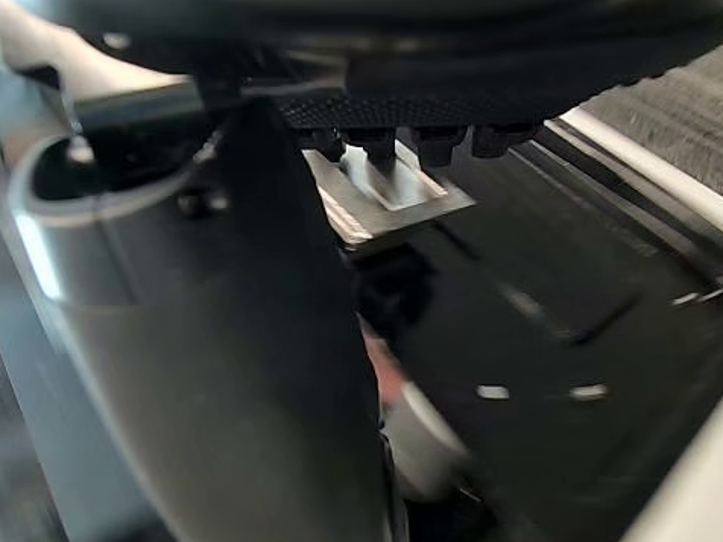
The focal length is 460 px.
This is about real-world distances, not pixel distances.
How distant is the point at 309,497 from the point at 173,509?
0.066ft

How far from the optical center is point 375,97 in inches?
2.36

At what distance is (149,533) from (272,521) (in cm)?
11.5

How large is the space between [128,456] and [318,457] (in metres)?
0.027

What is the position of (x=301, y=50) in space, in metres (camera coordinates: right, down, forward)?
(-0.007, -0.025, 0.052)

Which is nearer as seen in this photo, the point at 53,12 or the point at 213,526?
the point at 53,12

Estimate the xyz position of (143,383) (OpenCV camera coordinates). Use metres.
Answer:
(-0.029, 0.015, 0.064)

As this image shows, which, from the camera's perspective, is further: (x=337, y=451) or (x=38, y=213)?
(x=337, y=451)

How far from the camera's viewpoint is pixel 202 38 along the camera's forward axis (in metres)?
0.052

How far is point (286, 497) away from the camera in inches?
2.99

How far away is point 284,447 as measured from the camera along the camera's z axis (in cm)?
7.2

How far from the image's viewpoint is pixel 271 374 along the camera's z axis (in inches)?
2.63

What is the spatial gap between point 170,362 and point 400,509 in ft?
0.195

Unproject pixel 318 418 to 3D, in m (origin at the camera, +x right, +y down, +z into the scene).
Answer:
(-0.007, 0.023, 0.072)

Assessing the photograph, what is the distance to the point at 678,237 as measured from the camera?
413 mm

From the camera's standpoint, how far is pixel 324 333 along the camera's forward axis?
0.070 meters

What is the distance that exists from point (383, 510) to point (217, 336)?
50mm

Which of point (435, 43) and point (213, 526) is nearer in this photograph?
point (435, 43)

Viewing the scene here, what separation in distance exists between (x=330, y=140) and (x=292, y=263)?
27 millimetres

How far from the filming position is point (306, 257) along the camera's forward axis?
65 millimetres

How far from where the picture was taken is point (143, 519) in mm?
166
